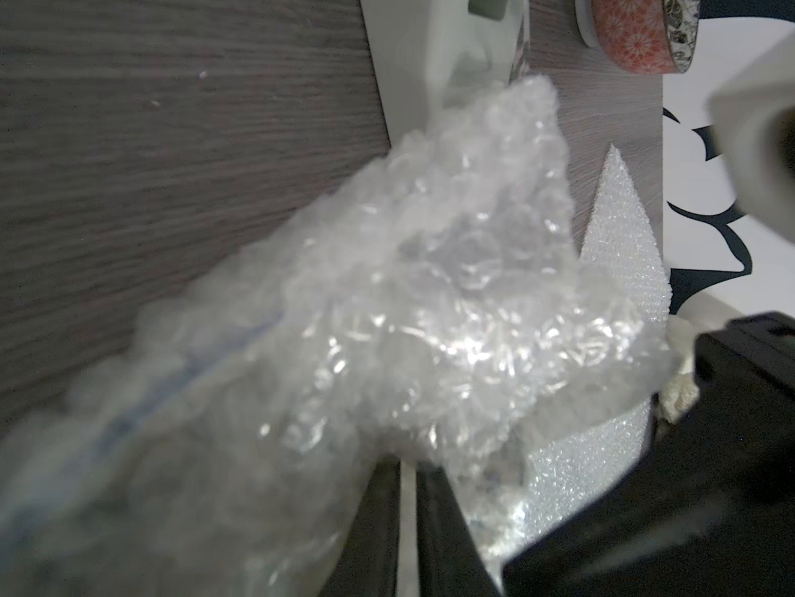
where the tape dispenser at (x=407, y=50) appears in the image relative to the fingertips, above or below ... Above.
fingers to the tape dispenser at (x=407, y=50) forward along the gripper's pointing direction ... 7 cm.
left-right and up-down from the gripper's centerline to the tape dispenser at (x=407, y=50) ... Right 0 cm, up 10 cm.
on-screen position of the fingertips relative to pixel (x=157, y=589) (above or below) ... Above.
